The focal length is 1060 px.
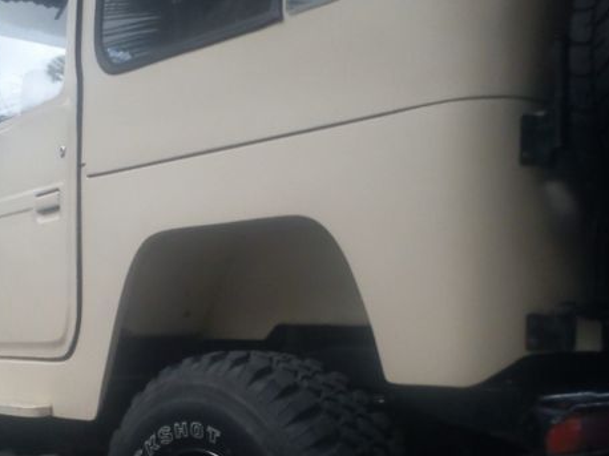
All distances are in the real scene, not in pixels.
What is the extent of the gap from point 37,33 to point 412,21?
5.99ft

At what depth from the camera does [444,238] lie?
7.02ft

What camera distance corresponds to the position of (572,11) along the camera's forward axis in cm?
220

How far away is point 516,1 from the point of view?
7.29ft

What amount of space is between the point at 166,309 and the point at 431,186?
3.57ft

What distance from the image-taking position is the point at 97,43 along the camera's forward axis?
10.5 feet

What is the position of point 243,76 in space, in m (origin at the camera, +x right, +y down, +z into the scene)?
(-0.15, -0.37, 2.65)

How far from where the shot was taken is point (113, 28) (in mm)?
3175

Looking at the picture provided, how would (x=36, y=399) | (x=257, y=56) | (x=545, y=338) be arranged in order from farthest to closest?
(x=36, y=399)
(x=257, y=56)
(x=545, y=338)

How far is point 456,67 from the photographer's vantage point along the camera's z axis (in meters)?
2.18

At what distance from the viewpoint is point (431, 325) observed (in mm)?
2150

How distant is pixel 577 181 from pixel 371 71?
0.49 meters

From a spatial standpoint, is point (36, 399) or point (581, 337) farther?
point (36, 399)

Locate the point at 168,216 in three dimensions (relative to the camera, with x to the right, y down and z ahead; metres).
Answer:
(-0.36, -0.03, 2.76)

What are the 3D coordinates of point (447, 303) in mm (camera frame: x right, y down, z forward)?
(282, 151, 2127)

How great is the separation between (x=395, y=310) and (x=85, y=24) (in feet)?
5.18

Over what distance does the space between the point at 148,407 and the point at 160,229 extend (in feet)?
1.54

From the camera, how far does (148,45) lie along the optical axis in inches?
119

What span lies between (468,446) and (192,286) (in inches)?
35.7

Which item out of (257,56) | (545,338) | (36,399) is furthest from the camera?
(36,399)

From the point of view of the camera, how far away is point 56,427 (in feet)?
11.5

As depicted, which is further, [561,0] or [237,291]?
[237,291]
